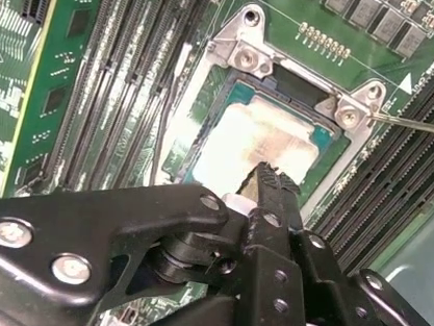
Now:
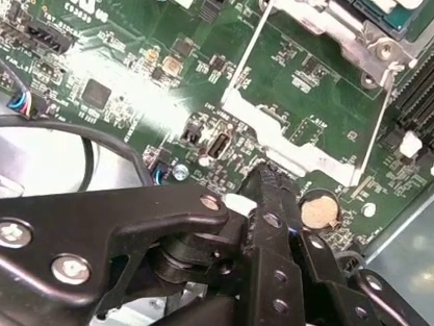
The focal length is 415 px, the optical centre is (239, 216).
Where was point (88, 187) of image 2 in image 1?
out of view
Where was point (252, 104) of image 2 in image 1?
hidden
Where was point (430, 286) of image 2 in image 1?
out of view
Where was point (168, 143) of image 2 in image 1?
hidden
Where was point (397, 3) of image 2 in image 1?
hidden
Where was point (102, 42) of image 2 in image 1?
hidden
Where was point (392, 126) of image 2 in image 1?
hidden
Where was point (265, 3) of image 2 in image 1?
hidden
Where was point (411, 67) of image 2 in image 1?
hidden
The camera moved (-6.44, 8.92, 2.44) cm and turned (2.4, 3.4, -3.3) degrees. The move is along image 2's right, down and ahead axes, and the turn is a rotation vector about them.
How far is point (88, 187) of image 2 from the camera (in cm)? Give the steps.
Match in image 1: out of view, so can't triangulate
Estimated depth ~ 22.6 cm
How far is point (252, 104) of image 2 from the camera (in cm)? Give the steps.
Match in image 1: hidden, so can't triangulate
Estimated depth ~ 19.0 cm
